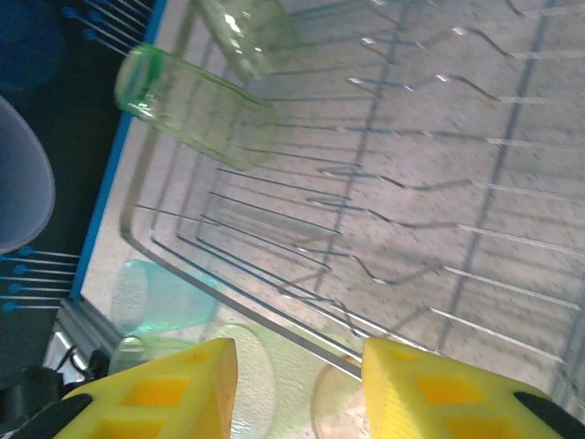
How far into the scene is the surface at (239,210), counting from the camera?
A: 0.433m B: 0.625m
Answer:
A
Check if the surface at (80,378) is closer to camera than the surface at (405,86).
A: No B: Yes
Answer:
A
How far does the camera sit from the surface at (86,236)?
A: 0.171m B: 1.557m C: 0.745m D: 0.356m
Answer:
C
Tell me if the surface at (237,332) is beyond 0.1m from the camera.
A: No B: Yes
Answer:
B
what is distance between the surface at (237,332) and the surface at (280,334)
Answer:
0.029m
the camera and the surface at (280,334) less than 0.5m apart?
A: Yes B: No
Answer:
A
